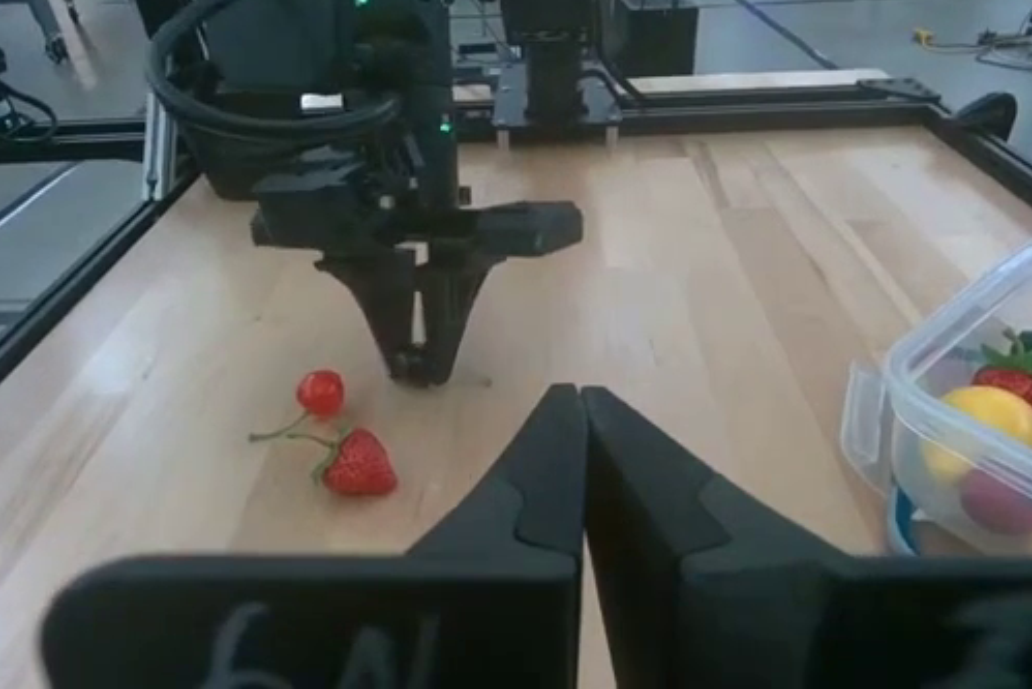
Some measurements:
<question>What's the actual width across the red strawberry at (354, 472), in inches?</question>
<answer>1.2 inches.</answer>
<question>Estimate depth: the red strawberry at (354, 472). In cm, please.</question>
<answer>31.1 centimetres.</answer>
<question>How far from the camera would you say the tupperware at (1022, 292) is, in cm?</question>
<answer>32.6 centimetres.</answer>
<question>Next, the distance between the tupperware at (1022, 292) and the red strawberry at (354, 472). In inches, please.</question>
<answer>13.2 inches.</answer>
